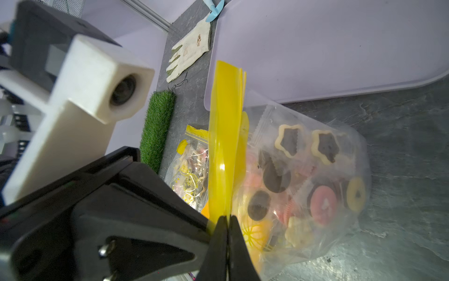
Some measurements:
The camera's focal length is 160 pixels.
Along the gripper's pointing direction, how far is the fingertip plane from the lilac tray at 311,49?
21.1cm.
Work out how far left or right the lilac tray at 311,49 is from the claw.
Right 13.0cm.
